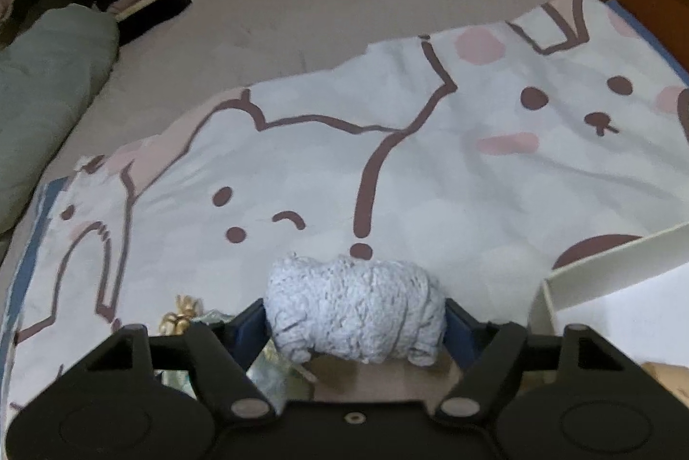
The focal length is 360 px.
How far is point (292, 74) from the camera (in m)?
0.392
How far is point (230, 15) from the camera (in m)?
0.615
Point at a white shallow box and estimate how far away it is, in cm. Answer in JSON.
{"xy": [656, 294], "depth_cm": 14.7}
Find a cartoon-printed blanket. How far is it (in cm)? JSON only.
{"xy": [496, 155], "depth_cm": 23.7}
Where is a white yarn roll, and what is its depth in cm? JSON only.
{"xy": [368, 311], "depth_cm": 11.4}
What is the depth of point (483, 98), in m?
0.274
